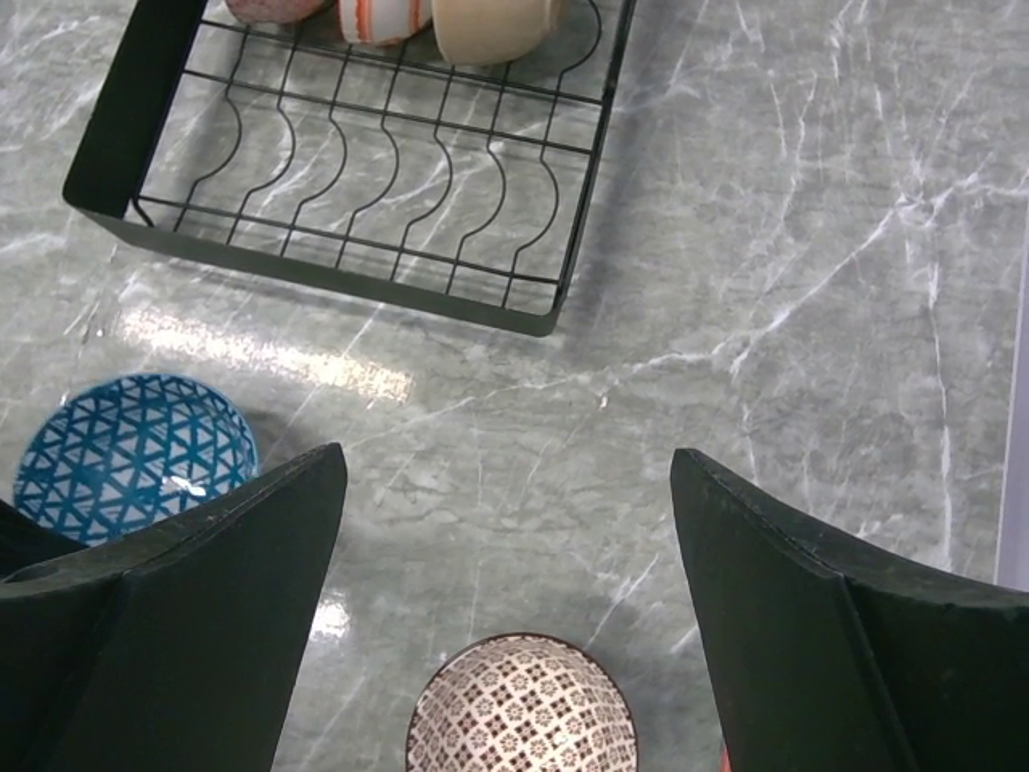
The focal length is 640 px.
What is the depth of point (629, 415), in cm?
40.2
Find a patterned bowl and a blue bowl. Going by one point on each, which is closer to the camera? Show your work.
Patterned bowl: at (520, 703), depth ~ 32.7 cm
Blue bowl: at (140, 449), depth ~ 37.0 cm
Compare the depths: 32.7 < 37.0
Closer to the camera: patterned bowl
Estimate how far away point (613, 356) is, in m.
0.408
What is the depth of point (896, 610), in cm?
5.8
